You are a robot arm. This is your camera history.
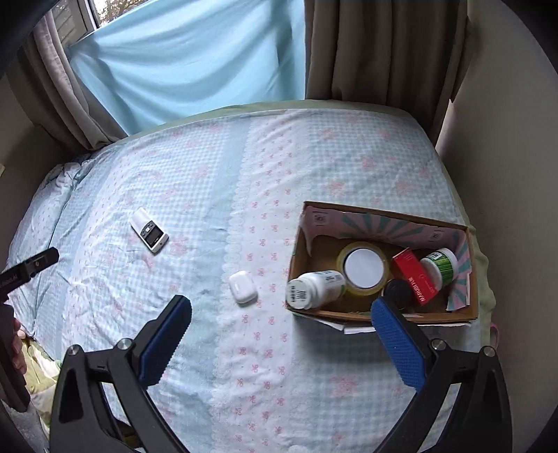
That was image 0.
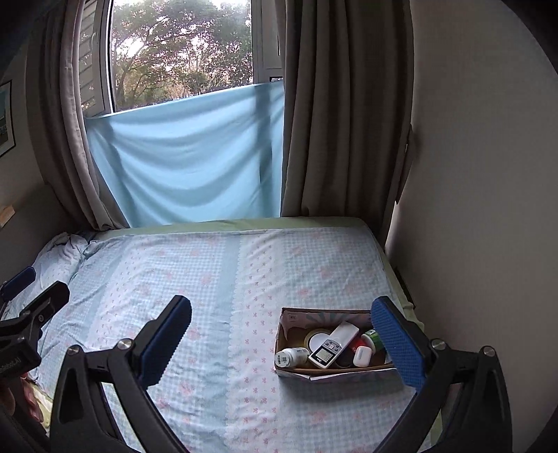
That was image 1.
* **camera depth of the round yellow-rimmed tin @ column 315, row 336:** 53.7 centimetres
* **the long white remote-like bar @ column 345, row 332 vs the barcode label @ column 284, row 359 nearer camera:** the barcode label
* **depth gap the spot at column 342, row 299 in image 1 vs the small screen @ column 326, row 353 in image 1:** 19.1 centimetres
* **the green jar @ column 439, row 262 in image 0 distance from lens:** 28.8 centimetres
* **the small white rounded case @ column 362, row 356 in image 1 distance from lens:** 45.9 centimetres
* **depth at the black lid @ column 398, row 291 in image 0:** 30.6 centimetres
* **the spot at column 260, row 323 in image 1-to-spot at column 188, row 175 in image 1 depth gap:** 46.5 centimetres
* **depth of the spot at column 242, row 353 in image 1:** 54.5 centimetres
